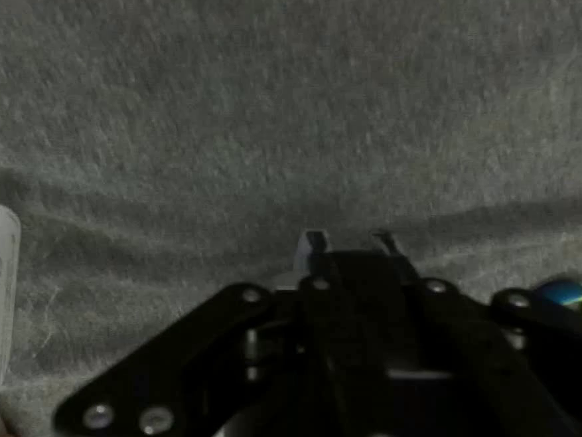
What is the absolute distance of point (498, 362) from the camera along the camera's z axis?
94 millimetres

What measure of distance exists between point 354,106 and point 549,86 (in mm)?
79

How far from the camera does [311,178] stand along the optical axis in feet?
0.662

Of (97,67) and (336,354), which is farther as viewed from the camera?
(97,67)

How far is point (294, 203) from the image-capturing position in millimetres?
206

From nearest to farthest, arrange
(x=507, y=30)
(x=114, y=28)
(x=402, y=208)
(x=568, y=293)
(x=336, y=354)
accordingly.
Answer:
(x=336, y=354), (x=114, y=28), (x=507, y=30), (x=402, y=208), (x=568, y=293)

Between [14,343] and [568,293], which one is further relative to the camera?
[568,293]

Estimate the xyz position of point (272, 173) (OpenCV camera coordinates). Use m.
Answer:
(-0.008, -0.019, 0.198)

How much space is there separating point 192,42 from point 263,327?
0.348ft

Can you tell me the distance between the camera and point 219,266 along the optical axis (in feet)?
0.712

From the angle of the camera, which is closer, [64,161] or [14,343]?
[64,161]

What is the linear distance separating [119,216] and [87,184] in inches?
0.72

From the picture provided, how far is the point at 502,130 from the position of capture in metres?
0.204

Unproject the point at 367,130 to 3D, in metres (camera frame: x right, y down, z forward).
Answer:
(0.030, -0.035, 0.195)

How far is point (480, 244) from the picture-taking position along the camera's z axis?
0.761ft

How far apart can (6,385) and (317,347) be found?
207 mm

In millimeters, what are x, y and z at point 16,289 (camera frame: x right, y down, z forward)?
(-119, 31, 206)

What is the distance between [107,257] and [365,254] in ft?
0.384

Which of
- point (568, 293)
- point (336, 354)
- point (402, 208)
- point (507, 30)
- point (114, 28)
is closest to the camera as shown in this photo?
point (336, 354)

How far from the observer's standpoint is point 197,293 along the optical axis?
222 millimetres

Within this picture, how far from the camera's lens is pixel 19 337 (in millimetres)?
219

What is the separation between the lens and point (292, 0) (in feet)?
0.549

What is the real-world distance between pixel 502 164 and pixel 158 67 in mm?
147
